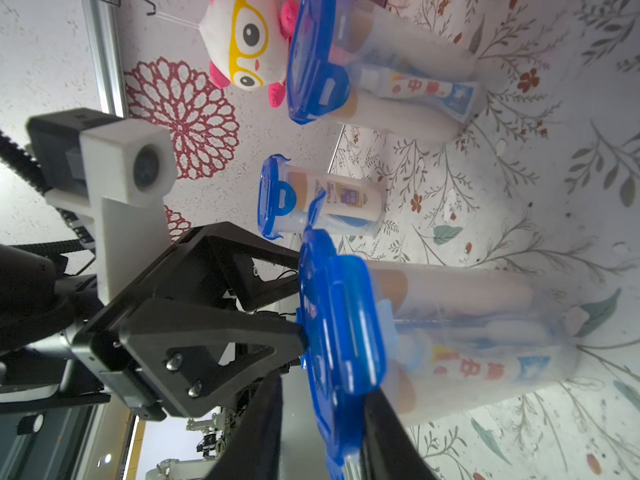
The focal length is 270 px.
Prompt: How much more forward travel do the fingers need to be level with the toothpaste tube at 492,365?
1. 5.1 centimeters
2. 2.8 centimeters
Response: 2. 2.8 centimeters

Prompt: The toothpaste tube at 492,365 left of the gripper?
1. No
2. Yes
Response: 1. No

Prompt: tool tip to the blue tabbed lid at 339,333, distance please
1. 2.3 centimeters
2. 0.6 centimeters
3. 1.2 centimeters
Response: 1. 2.3 centimeters

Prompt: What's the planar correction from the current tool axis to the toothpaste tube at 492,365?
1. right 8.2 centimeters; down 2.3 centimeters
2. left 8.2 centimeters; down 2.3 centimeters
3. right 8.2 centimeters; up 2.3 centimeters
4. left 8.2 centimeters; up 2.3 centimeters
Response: 1. right 8.2 centimeters; down 2.3 centimeters

